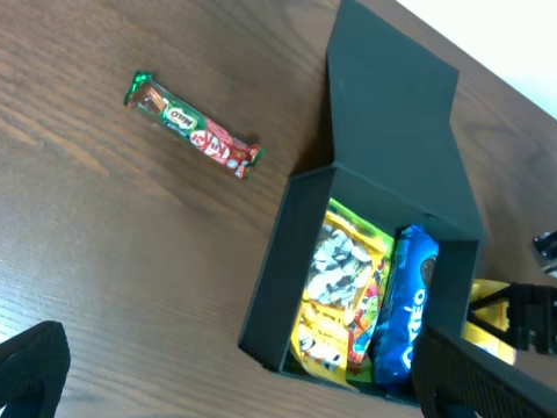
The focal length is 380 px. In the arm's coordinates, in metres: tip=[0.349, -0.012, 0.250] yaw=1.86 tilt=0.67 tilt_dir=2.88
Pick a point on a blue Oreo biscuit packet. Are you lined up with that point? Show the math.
Blue Oreo biscuit packet: at (416, 249)
Where the gripper would land if it went straight down: (122, 273)
Error right in the picture ~ 0.304 m
Error up in the picture ~ 0.025 m
Picture right, in the arm's axes = (cos(yaw), sin(yaw)) = (cos(1.86), sin(1.86)) = (-0.285, 0.958)
Picture up, in the arm's axes = (-sin(yaw), cos(yaw)) = (-0.958, -0.285)
Move = error right * picture right + error up * picture up = 0.304 * (-0.285, 0.958) + 0.025 * (-0.958, -0.285) = (-0.111, 0.284) m
New position = tip + move = (0.349, -0.012) + (-0.111, 0.284) = (0.238, 0.272) m
Distance to move = sqrt((-0.111)**2 + 0.284**2) = 0.305 m
Lined up (within 0.02 m)? 0.305 >= 0.02, so no
